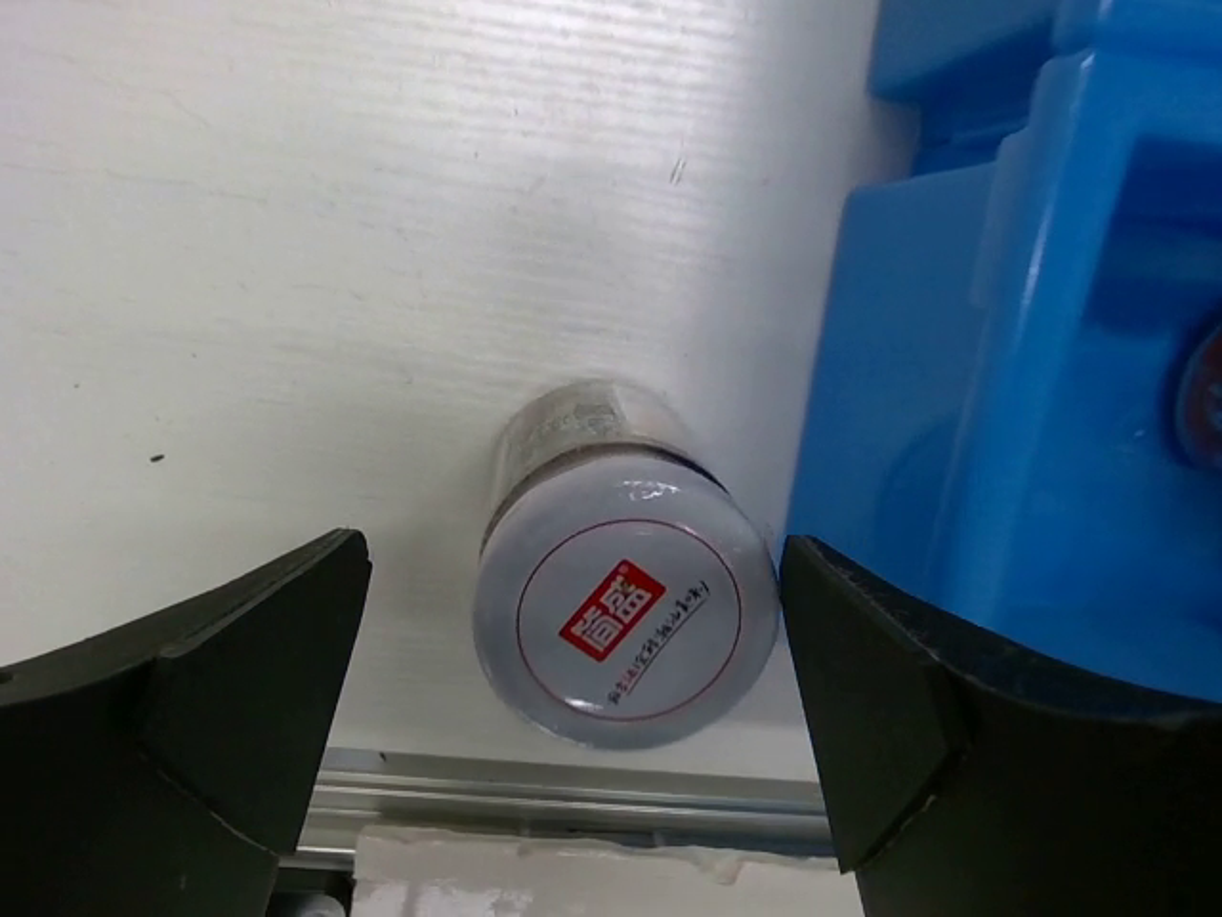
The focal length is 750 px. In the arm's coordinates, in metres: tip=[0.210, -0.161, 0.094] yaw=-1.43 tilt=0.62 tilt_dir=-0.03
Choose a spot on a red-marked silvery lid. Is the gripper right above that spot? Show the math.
Red-marked silvery lid: at (625, 610)
Going straight down, the gripper lands at: (569, 550)
Gap right in the picture ~ 0.010 m
Gap up in the picture ~ -0.009 m
Picture right, in the arm's axes = (cos(yaw), sin(yaw)) = (cos(-1.43), sin(-1.43)) = (0.140, -0.990)
Picture up, in the arm's axes = (-sin(yaw), cos(yaw)) = (0.990, 0.140)
Move = gap right * picture right + gap up * picture up = 0.010 * (0.140, -0.990) + (-0.009) * (0.990, 0.140) = (-0.008, -0.011) m
New position = tip + move = (0.210, -0.161) + (-0.008, -0.011) = (0.202, -0.172) m
Distance to move = sqrt((-0.008)**2 + (-0.011)**2) = 0.014 m
Lined up (within 0.02 m)? 0.014 < 0.02, so yes
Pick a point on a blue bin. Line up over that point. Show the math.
Blue bin: at (1012, 383)
Going straight down, the gripper lands at: (569, 550)
Gap right in the picture ~ 0.070 m
Gap up in the picture ~ 0.037 m
Picture right, in the arm's axes = (cos(yaw), sin(yaw)) = (cos(-1.43), sin(-1.43)) = (0.140, -0.990)
Picture up, in the arm's axes = (-sin(yaw), cos(yaw)) = (0.990, 0.140)
Move = gap right * picture right + gap up * picture up = 0.070 * (0.140, -0.990) + 0.037 * (0.990, 0.140) = (0.046, -0.064) m
New position = tip + move = (0.210, -0.161) + (0.046, -0.064) = (0.256, -0.225) m
Distance to move = sqrt(0.046**2 + (-0.064)**2) = 0.079 m
Lined up before moving (within 0.02 m)? 0.079 >= 0.02, so no
